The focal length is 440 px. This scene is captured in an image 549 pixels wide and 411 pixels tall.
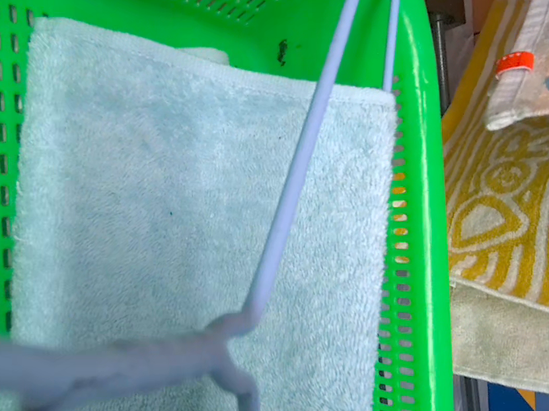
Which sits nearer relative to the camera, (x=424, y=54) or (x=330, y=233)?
(x=330, y=233)

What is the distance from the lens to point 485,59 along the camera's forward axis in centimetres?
47.3

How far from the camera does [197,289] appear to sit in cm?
18.0

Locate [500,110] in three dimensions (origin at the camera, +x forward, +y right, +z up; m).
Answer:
(0.259, 0.127, 0.050)

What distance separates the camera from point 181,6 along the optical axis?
0.230m

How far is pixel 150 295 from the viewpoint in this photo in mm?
175

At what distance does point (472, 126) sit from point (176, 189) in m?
0.346

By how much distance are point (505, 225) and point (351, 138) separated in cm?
20.7

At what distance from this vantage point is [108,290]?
0.167 metres

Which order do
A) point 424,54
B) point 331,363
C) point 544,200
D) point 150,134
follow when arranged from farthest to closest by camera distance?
point 544,200 → point 424,54 → point 150,134 → point 331,363

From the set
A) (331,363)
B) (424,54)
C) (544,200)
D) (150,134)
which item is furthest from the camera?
(544,200)

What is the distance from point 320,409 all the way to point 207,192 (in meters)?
0.089

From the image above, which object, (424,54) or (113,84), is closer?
(113,84)

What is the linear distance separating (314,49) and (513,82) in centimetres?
12.6

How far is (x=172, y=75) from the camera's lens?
17.7 cm

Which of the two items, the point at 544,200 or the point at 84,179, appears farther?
the point at 544,200

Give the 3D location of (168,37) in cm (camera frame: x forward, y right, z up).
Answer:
(23.6, -5.8, 8.3)

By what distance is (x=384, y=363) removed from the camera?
259mm

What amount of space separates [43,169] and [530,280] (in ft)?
0.937

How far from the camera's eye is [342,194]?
166 mm

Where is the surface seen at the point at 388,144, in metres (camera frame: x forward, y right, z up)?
(0.168, 0.041, 0.021)

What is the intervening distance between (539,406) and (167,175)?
1.873ft

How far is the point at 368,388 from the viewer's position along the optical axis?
0.152 metres
